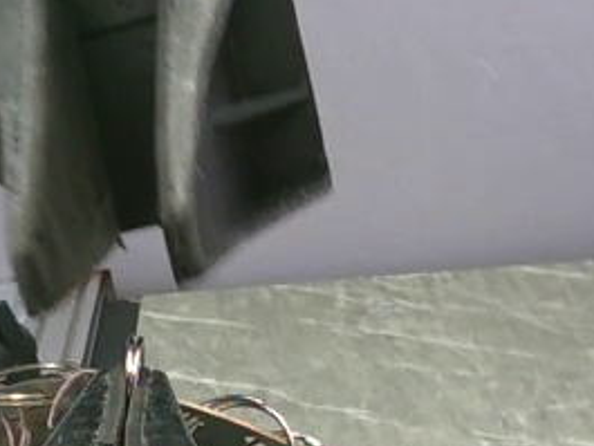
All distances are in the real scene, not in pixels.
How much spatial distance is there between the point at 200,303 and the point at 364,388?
186 mm

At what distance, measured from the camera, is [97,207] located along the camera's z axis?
0.19m

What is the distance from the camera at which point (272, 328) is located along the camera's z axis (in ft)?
2.46

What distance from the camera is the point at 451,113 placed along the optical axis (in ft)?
2.56

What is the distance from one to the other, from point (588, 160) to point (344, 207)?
0.698 feet

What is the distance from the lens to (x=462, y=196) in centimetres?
82.0

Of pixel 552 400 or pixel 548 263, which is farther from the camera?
pixel 548 263

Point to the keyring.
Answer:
(5, 393)

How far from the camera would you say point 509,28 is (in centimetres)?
75.3

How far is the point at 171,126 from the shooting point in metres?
0.16

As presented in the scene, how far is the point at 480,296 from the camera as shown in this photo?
77.6 centimetres

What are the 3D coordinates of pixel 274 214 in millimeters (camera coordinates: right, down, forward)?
(-5, -2, 196)

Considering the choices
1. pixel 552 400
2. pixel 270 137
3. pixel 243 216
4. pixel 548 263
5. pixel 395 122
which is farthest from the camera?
pixel 548 263

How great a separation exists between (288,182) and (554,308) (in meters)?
0.59

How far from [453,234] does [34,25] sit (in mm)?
684

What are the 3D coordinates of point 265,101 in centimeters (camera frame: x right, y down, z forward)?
(-0.8, -2.8, 20.8)

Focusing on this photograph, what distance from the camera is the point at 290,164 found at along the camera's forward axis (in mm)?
212

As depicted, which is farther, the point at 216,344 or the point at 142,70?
the point at 216,344
